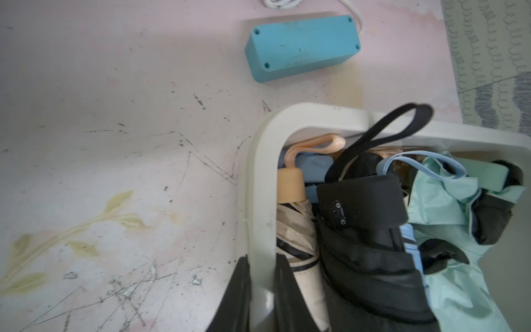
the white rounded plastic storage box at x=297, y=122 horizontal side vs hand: Right
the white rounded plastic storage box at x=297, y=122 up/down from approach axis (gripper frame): Up by 0.06 meters
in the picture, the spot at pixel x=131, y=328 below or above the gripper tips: Below
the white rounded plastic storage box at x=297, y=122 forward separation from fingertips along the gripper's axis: 0.04 meters
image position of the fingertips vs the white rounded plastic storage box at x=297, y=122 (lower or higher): Lower
